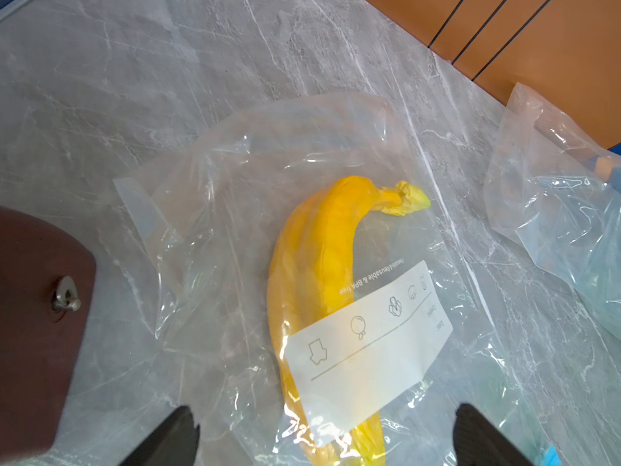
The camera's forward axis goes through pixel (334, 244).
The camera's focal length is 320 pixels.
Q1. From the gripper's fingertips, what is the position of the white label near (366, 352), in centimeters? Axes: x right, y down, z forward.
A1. (2.1, 0.5, 7.4)

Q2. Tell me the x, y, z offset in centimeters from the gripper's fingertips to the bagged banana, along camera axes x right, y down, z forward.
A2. (-0.1, -0.8, 6.7)

